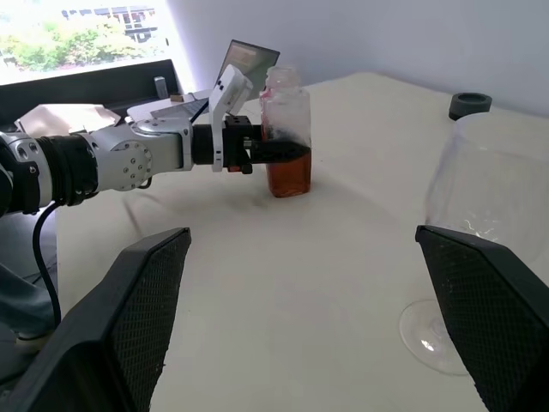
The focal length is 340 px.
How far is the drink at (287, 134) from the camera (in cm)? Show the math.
True span ≈ 15.7 cm
Opposite edges: (282, 68), (292, 195)
Span in pixels = √((292 - 282)² + (195 - 68)²) = 127 px
Distance = focal length × true span / span in pixels = 340 × 15.7 / 127 = 42.0 cm
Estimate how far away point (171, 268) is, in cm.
8.6
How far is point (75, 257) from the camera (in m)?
0.391
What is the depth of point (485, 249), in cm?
7.5
